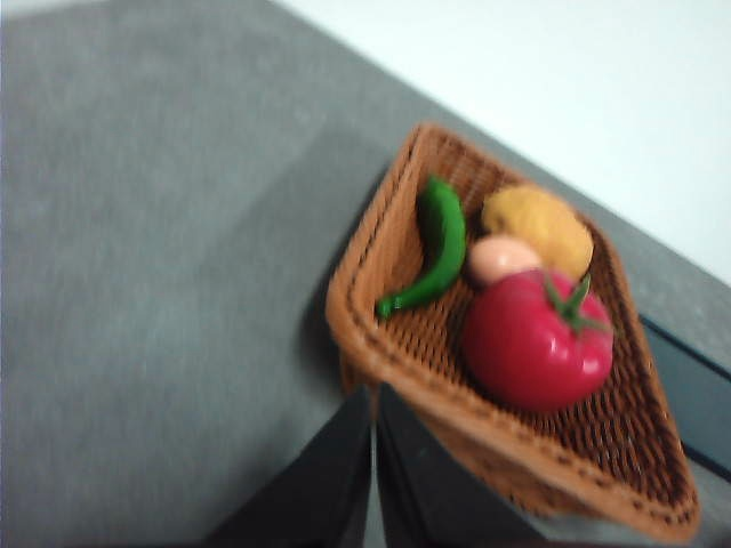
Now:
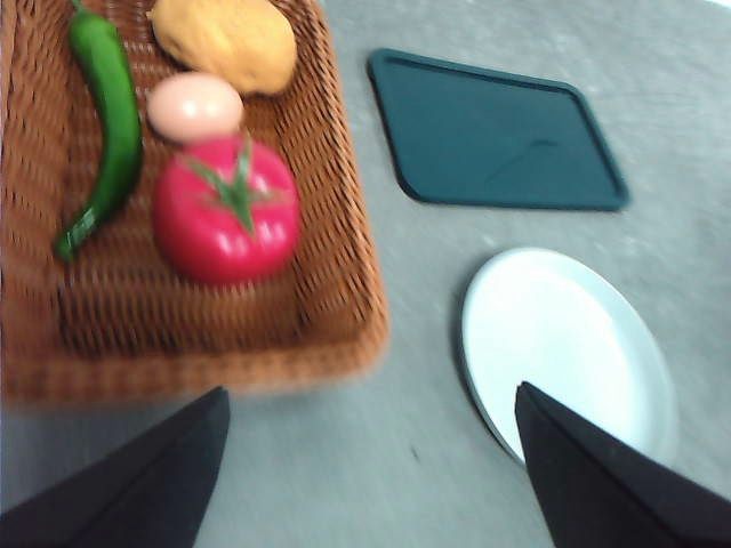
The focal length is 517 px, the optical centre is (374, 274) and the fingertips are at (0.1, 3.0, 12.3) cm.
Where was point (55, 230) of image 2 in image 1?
[381, 294]
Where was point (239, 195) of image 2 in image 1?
[572, 312]
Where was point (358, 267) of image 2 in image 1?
[658, 438]
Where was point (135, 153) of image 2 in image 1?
[455, 274]
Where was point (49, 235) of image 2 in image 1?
[378, 294]
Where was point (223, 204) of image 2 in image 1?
[556, 314]
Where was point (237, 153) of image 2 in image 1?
[570, 286]
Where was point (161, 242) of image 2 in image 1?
[457, 343]
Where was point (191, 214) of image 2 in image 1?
[525, 310]
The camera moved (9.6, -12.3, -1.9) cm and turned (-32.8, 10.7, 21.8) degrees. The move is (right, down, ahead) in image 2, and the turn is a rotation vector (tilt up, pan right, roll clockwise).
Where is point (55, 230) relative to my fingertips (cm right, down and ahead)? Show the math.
In image 1: (381, 294)
Lens distortion: small
Without the rotation = (381, 294) rotated by (32.8, -10.7, -21.8) degrees = (221, -10)
Shift in y = -10 - 230 = -240 px
Pixels from centre = -10 - 274 = -284 px
Depth = (focal length · move down - pixels from centre · move ahead) / shift = (517 · (-12.3) - (-284) · (-1.9)) / (-240) = (-6359.1 - 539.6) / (-240) = -6898.7 / (-240) = 28.7 cm
Right of the camera ≈ -17.5 cm
Down from the camera ≈ -2.5 cm
Offset = (right, down, depth) - fingertips = (-17.5, -2.5, 28.7) - (0.1, 3.0, 12.3) = (-17.6, -5.5, 16.4) cm
Between the fingers? no
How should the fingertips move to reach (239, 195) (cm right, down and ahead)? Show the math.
In image 1: (572, 312)
Lens distortion: small
Without the rotation = (572, 312) rotated by (32.8, -10.7, -21.8) degrees = (430, -66)
Shift in y = -66 - 195 = -261 px
Pixels from centre = -66 - 274 = -340 px
Depth = (focal length · move down - pixels from centre · move ahead) / shift = (517 · (-12.3) - (-340) · (-1.9)) / (-261) = (-6359.1 - 646) / (-261) = -7005.1 / (-261) = 26.8 cm
Right of the camera = (x - centre x) · depth / focal length = (239 - 374) · 26.8 / 517 = -7.0 cm
Down from the camera = (y - centre y) · depth / focal length = (195 - 274) · 26.8 / 517 = -4.1 cm
Offset = (right, down, depth) - fingertips = (-7.0, -4.1, 26.8) - (0.1, 3.0, 12.3) = (-7.1, -7.1, 14.5) cm
Between the fingers? no
